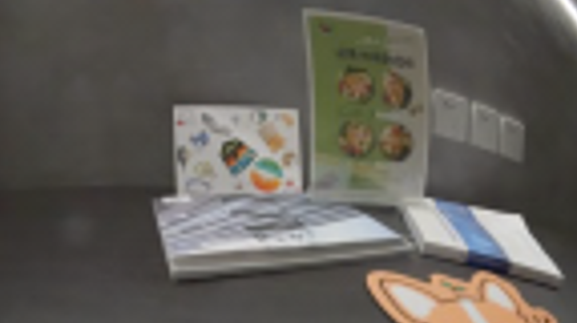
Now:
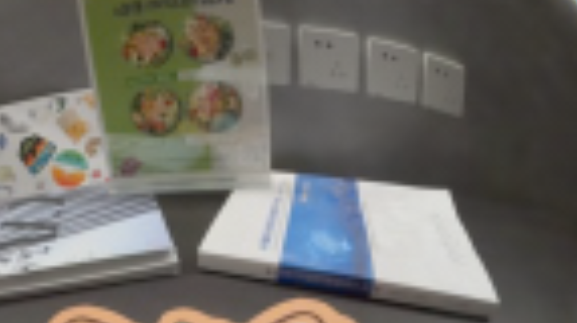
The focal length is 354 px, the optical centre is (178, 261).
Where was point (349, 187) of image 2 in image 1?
[466, 210]
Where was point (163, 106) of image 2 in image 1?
[362, 136]
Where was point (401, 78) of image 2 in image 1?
[489, 134]
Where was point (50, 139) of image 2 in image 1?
[251, 146]
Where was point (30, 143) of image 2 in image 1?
[232, 146]
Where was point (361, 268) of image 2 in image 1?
[503, 255]
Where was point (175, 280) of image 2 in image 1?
[411, 260]
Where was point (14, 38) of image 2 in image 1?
[214, 46]
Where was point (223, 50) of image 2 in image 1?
[405, 102]
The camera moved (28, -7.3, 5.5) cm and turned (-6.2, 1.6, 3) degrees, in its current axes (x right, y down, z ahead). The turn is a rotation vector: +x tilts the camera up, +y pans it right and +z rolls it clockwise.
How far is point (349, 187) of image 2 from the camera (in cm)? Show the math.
Match in image 1: (466, 210)
Lens distortion: too large to triangulate
Estimated depth ≈ 41.1 cm
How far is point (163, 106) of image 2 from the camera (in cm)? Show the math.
Match in image 1: (362, 136)
Lens distortion: too large to triangulate
Estimated depth ≈ 39.9 cm
